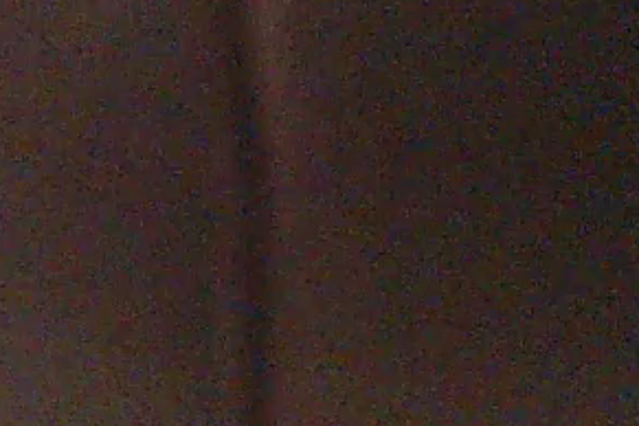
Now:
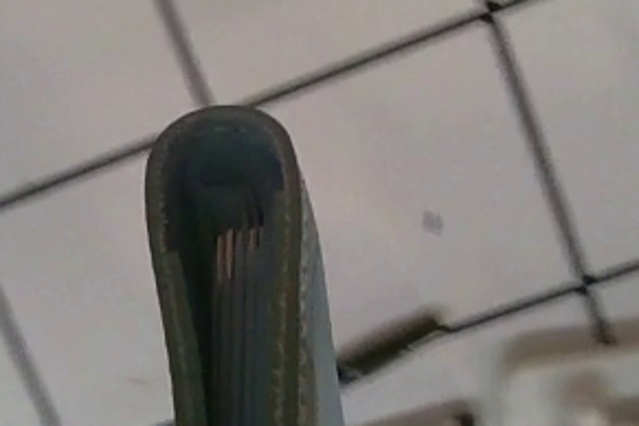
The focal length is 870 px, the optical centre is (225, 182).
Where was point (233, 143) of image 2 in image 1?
moved
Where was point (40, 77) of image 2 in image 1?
out of view
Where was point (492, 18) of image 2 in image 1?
out of view
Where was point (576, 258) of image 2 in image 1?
out of view
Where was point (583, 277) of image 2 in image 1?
out of view
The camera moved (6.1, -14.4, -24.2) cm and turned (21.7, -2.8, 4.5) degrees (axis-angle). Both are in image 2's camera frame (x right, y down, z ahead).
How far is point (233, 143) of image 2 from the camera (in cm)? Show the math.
Match in image 1: it moved, so can't triangulate
Depth ≈ 9.1 cm
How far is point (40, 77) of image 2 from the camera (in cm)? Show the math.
Match in image 1: out of view, so can't triangulate
Depth ≈ 30.4 cm
